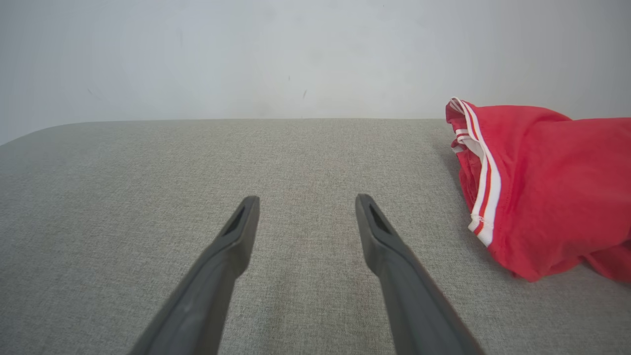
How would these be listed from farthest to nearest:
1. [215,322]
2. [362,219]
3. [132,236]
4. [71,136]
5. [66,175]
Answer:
[71,136] > [66,175] > [132,236] > [362,219] > [215,322]

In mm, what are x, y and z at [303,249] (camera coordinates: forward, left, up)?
(185, 9, -40)

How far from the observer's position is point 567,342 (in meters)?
0.131

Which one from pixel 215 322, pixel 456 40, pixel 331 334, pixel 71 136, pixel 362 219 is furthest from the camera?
pixel 456 40

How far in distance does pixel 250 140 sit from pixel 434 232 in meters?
0.249

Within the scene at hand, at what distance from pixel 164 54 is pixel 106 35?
0.450 ft

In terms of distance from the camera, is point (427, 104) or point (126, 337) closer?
point (126, 337)

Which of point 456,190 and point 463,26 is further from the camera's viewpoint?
point 463,26

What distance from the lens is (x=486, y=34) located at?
17.17 inches

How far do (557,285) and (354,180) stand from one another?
0.170 m

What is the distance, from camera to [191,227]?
0.205 metres

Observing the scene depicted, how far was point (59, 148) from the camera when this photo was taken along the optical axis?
329mm

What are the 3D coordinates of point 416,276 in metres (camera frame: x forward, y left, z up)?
(0.069, -0.029, -0.023)

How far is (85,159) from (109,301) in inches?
9.41

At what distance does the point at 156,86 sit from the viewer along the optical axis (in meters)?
0.567

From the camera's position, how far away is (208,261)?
0.243ft

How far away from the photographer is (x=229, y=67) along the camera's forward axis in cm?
52.8

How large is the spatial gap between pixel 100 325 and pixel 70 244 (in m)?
0.095

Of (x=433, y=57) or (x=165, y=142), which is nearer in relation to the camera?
(x=165, y=142)

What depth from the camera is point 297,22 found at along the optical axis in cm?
46.8

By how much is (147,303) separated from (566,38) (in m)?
0.735

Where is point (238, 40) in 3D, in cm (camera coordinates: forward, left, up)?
(49.6, 15.8, 32.4)

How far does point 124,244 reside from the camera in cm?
19.6
